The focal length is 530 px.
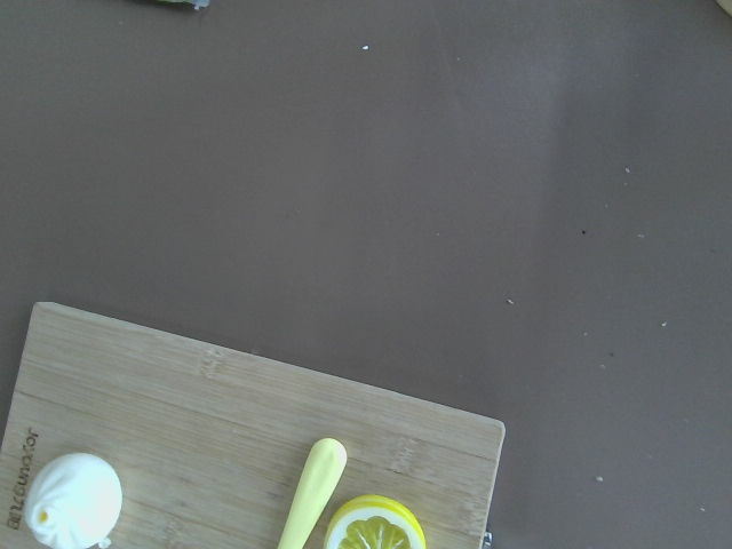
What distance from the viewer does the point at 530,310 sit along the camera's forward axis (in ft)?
1.047

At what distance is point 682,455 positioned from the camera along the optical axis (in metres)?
0.297

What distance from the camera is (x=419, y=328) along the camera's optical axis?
1.090ft

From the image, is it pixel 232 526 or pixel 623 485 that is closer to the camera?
pixel 623 485

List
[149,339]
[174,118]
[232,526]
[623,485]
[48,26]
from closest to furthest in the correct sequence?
[623,485] < [232,526] < [149,339] < [174,118] < [48,26]

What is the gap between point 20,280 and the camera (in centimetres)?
39.7

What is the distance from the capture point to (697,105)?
307 millimetres

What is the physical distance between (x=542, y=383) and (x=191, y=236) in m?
0.251

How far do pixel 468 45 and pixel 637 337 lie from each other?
0.208m

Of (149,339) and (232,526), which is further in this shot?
(149,339)

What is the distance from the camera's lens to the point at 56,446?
361 mm

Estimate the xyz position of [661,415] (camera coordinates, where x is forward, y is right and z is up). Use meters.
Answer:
(0.300, 0.167, -0.081)

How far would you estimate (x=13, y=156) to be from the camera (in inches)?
15.98

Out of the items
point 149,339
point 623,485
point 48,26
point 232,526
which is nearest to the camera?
point 623,485

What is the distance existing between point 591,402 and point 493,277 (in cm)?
9.2

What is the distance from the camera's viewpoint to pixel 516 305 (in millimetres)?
321

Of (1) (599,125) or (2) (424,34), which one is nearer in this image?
(1) (599,125)

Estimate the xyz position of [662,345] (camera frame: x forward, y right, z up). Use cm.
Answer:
(30.3, 16.9, -4.2)

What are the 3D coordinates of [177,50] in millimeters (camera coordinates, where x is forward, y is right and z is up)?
(382, -137, 160)

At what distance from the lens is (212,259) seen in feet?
1.200

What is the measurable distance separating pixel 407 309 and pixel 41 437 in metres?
0.268

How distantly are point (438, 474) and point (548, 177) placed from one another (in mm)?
188

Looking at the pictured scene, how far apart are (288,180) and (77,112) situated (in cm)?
17.9
